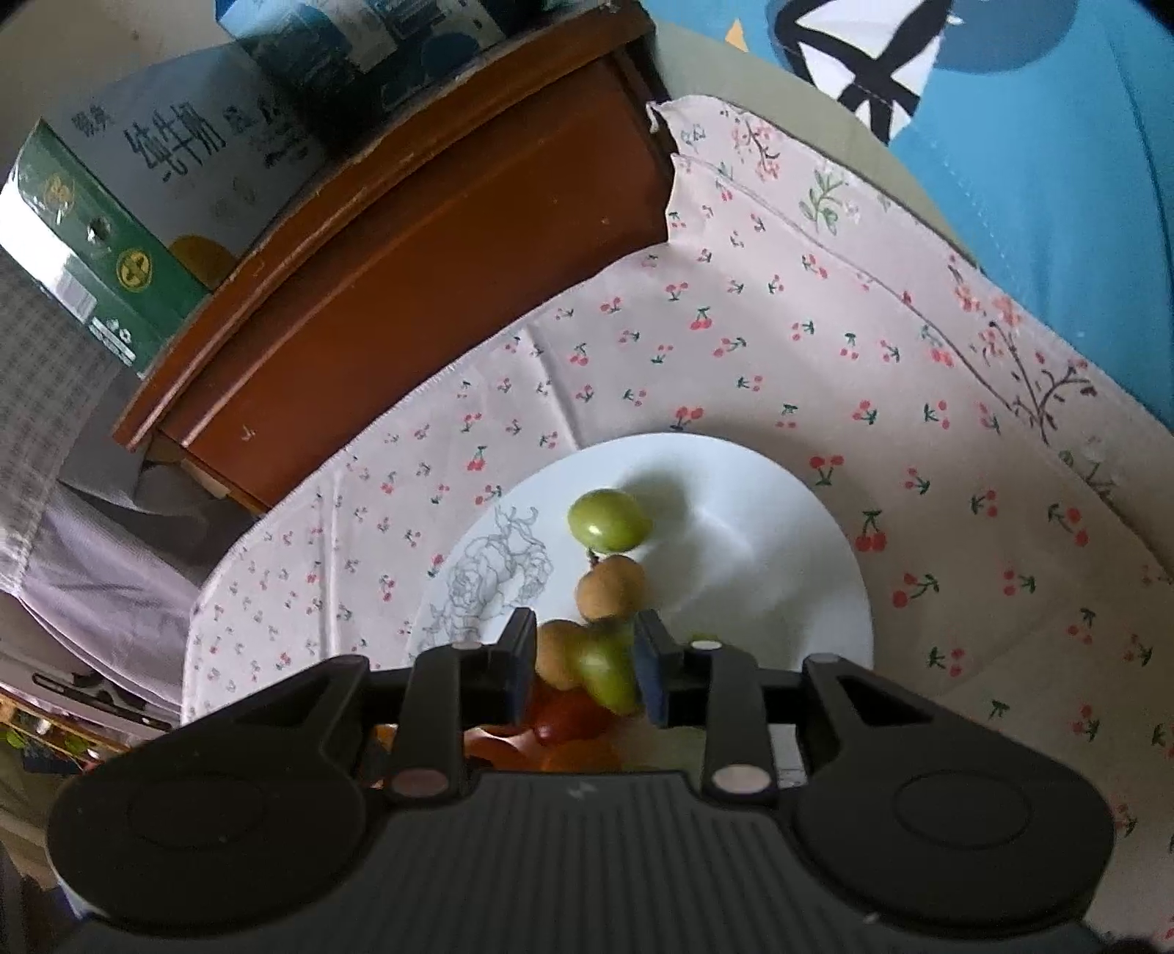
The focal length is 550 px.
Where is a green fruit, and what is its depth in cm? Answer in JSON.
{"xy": [609, 521], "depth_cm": 21.8}
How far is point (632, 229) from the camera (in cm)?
34.0
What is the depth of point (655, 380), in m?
0.28
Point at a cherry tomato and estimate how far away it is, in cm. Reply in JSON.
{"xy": [585, 753], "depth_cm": 17.0}
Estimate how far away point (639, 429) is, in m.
0.27
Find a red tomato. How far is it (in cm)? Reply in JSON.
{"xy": [569, 717], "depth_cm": 18.6}
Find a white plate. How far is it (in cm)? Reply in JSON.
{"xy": [743, 558], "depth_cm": 20.3}
